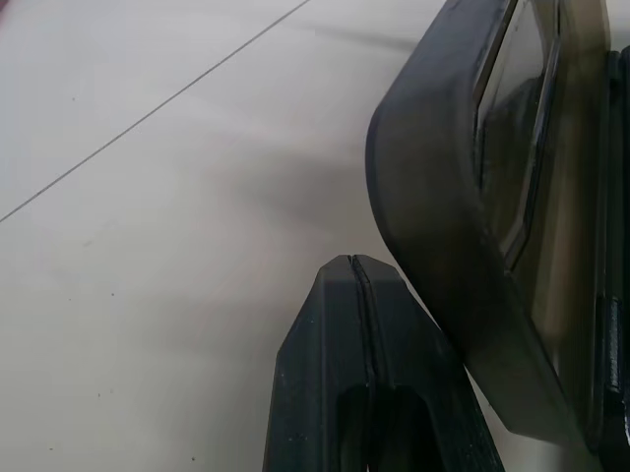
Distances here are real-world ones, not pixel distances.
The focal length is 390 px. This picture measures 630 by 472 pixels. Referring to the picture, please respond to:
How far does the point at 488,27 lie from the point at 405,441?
7.7 cm

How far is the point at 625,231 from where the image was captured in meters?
0.12

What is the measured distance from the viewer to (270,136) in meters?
0.20

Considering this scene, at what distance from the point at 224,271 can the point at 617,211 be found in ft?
0.45

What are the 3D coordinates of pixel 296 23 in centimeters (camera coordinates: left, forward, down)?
(1.4, 27.6, -15.5)

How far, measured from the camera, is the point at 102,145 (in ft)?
0.69

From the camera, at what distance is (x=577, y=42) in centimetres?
15.2

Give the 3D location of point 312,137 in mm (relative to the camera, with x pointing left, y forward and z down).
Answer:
(2, 193, -50)

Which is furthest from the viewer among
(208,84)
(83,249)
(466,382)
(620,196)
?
(208,84)

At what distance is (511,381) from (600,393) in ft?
0.11

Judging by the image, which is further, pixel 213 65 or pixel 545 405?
pixel 213 65

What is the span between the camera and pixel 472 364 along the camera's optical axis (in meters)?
0.07

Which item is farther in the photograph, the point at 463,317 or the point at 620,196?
the point at 620,196

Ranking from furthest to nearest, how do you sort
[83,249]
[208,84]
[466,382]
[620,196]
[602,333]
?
[208,84] → [83,249] → [620,196] → [602,333] → [466,382]

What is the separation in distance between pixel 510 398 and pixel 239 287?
9.6cm

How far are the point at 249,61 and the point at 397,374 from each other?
24.1 cm

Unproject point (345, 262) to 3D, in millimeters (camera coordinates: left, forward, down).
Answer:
(-6, 79, 5)

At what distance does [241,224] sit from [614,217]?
13.2 cm

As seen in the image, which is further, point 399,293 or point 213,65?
point 213,65

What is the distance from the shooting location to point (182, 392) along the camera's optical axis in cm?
12.0

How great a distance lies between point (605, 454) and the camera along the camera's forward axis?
0.257 ft

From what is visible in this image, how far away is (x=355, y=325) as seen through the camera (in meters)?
0.06

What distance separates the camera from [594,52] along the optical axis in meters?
0.16
